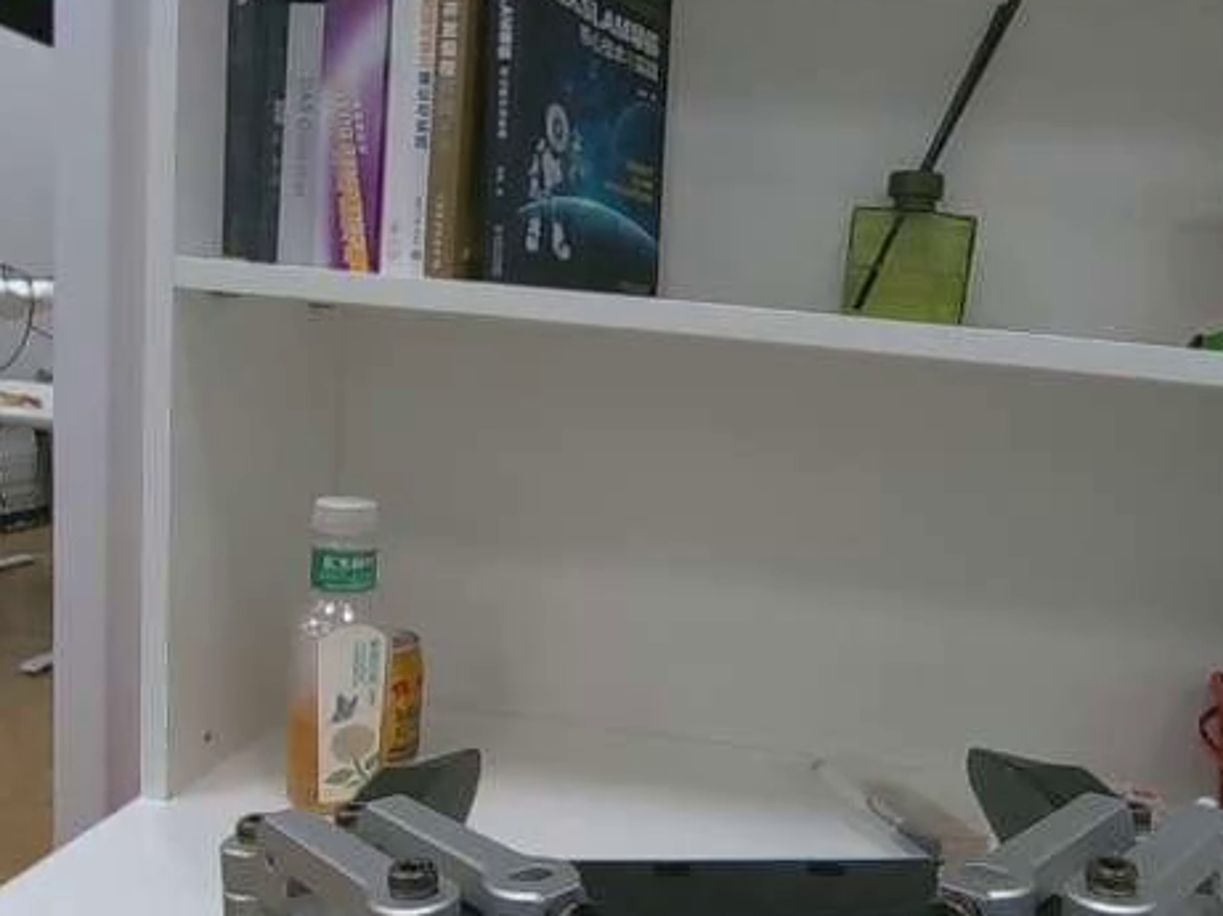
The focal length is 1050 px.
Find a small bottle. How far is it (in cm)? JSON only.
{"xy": [924, 269], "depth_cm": 73.3}
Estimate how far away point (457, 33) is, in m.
0.596
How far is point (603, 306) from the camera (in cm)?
55.6
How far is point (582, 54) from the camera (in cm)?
66.6
